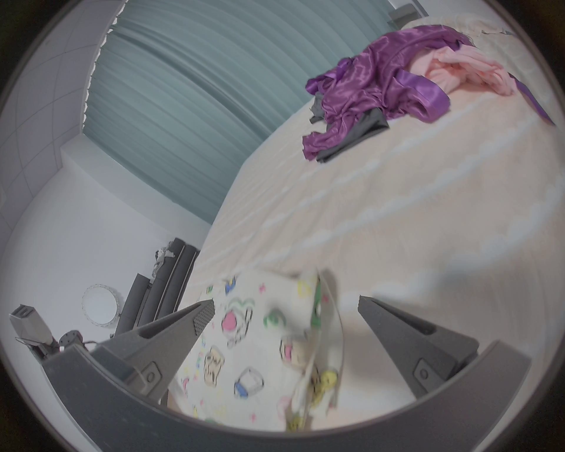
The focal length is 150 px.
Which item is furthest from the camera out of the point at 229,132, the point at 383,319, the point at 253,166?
the point at 229,132

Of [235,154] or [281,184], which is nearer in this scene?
[281,184]

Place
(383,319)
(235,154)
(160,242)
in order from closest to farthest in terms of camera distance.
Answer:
(383,319)
(235,154)
(160,242)

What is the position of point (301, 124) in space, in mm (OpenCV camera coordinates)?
(80, -423, 554)

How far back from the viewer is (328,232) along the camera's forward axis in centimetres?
16.7

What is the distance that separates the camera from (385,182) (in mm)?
143

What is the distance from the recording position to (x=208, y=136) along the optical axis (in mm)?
1307

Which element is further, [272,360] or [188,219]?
[188,219]

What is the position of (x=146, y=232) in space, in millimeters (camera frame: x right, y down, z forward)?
(-1766, 71, 1574)

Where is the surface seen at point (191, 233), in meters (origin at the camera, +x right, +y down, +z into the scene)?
(-1.250, 0.088, 1.906)

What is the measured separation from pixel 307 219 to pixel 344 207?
5.6 centimetres

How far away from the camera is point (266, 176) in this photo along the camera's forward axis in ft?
1.548

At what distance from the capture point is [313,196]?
0.226m

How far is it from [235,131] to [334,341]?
1.622 metres

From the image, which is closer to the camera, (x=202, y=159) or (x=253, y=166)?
(x=253, y=166)

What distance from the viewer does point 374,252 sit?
0.116 meters

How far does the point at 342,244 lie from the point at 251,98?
146.1 cm

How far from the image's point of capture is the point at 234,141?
4.448 ft

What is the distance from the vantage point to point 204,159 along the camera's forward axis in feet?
4.933

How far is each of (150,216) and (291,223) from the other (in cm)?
212.6

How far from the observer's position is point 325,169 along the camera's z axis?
0.244 metres

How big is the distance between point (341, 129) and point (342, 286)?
0.855ft

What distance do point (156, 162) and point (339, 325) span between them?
226.2 centimetres
